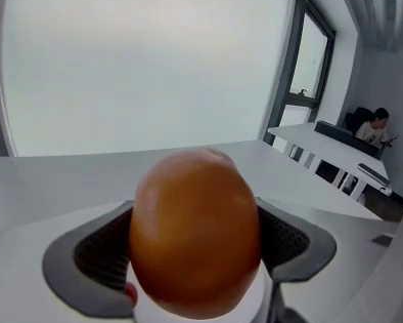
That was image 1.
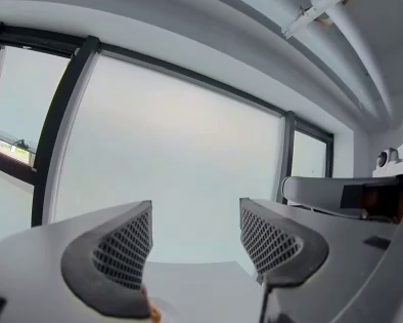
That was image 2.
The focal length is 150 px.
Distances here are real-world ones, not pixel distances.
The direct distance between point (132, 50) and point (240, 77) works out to 707 mm.
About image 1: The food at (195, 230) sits 73 mm from the camera.
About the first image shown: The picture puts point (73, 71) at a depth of 403 mm.
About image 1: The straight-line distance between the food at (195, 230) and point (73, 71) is 673 mm.
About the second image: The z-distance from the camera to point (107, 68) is 738 mm.
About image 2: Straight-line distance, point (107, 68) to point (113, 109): 272 mm.
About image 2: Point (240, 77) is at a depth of 865 mm.
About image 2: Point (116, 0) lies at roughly 425 mm from the camera.
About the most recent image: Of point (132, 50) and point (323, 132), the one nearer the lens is point (132, 50).
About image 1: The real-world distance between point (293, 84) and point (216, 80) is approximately 839 mm.
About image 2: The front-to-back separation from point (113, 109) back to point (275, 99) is 287 mm.
